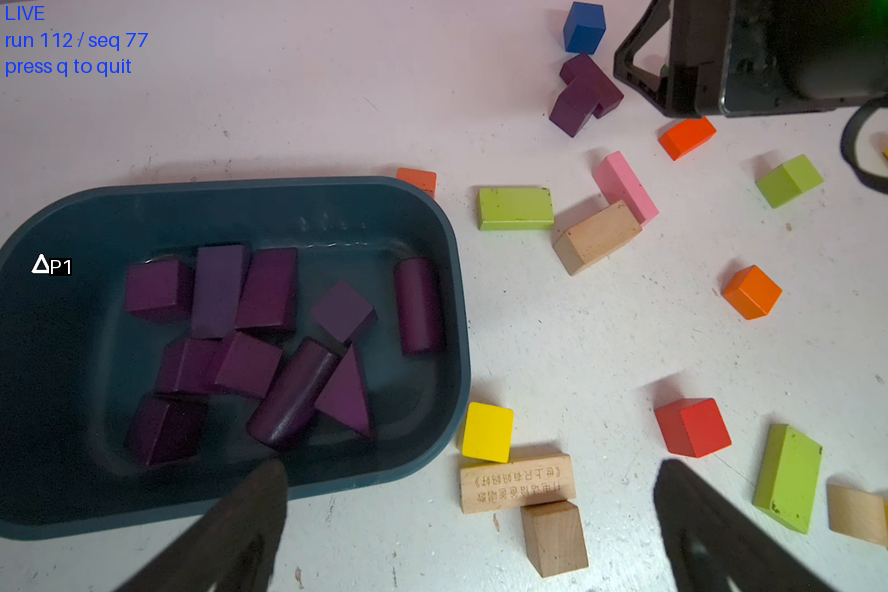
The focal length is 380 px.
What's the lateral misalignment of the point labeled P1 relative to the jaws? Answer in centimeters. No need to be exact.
left: 24 centimetres
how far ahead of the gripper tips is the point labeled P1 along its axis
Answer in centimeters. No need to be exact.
approximately 13 centimetres
